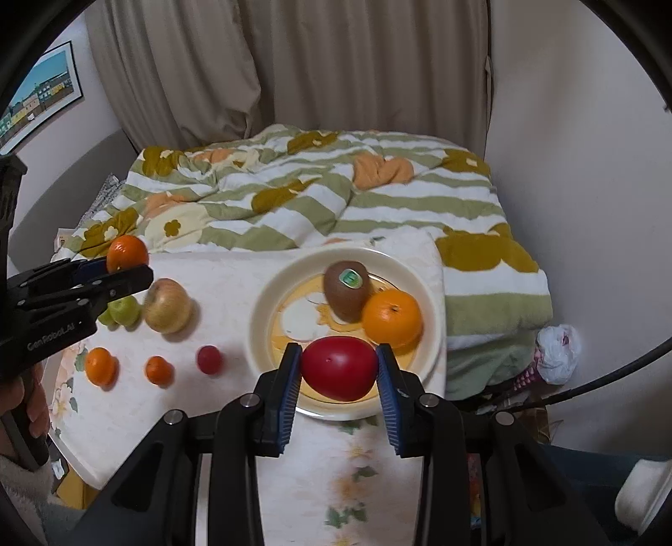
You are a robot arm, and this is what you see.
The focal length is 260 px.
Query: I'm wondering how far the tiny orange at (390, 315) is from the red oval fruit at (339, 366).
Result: 13.4 cm
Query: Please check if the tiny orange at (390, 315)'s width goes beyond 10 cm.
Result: Nope
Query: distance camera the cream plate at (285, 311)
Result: 29.8 cm
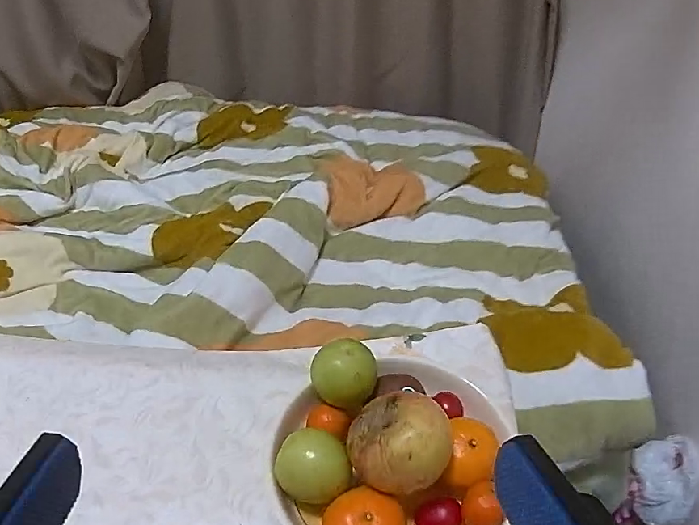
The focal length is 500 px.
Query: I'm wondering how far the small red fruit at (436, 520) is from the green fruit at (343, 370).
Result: 13.2 cm
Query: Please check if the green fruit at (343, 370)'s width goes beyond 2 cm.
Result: Yep
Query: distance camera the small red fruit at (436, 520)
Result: 31.9 cm
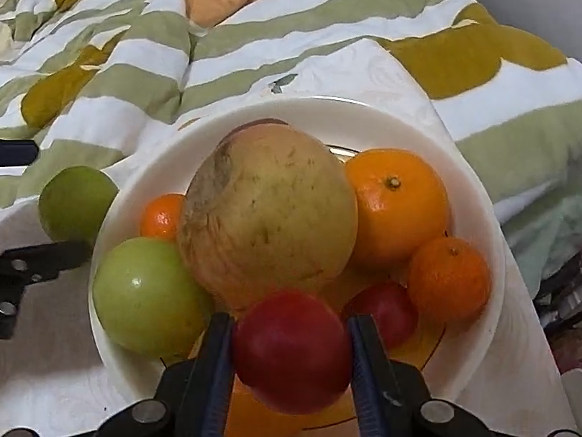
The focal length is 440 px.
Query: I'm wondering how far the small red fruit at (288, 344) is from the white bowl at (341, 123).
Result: 17.4 cm
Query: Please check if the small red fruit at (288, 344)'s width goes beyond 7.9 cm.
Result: Nope
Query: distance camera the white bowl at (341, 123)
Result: 25.2 cm
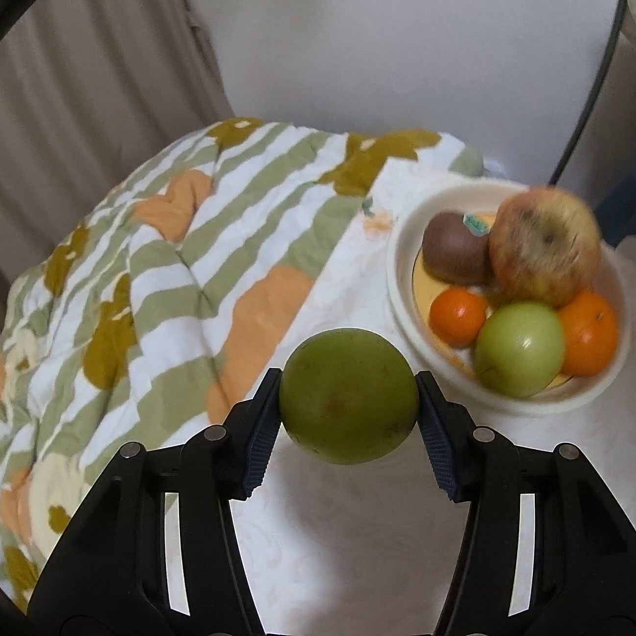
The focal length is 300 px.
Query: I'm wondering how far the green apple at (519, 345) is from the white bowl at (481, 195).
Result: 16.1 cm
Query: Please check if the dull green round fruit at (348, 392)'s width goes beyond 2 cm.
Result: Yep
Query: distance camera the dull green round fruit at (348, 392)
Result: 9.0 cm
